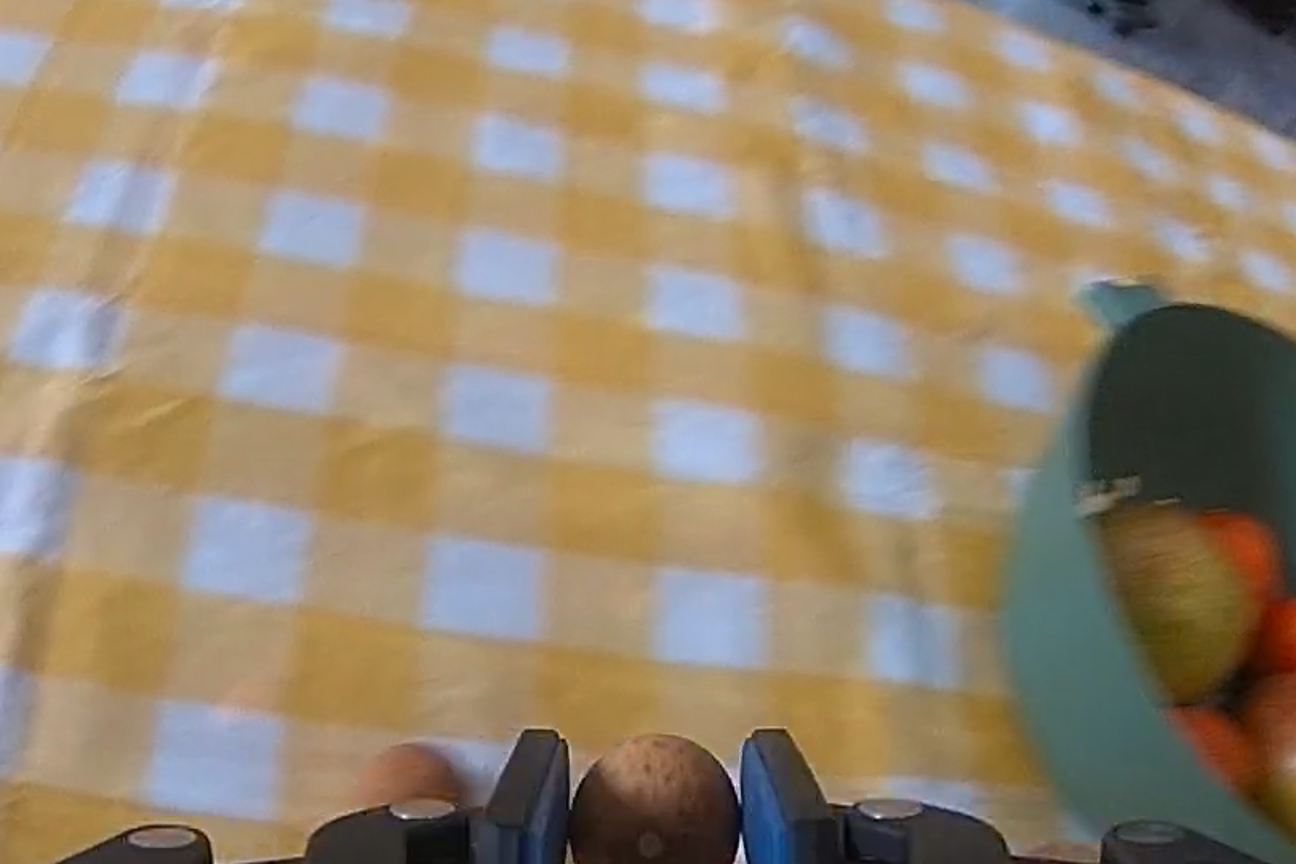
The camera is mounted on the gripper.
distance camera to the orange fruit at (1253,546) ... 0.36 metres.
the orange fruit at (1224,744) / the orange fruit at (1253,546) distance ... 0.08 metres.
